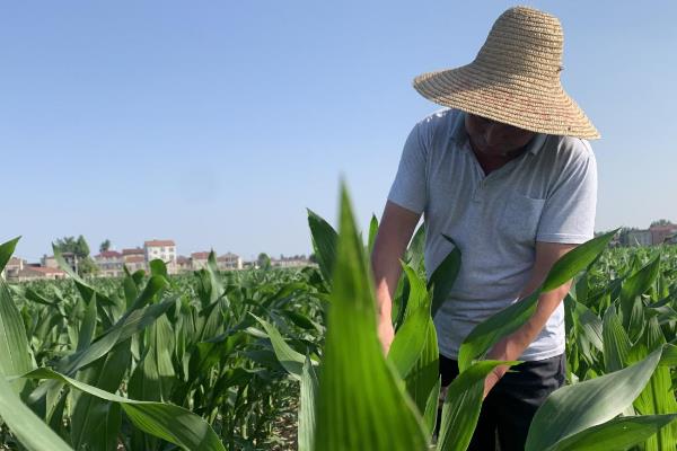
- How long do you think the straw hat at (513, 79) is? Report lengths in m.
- 0.38 m
